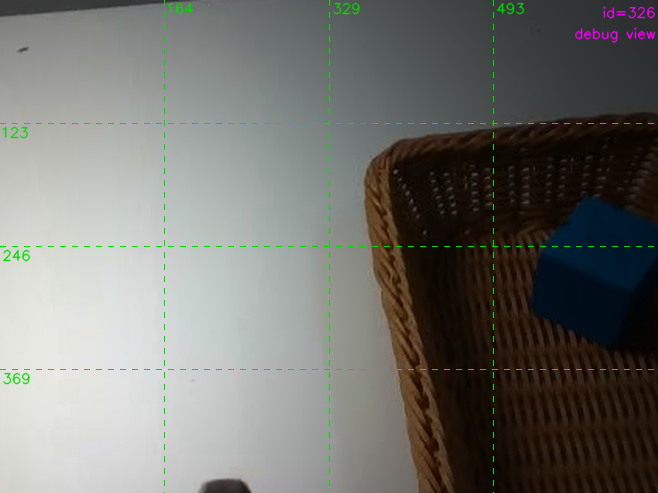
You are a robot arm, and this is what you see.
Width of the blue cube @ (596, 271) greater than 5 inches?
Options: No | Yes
No
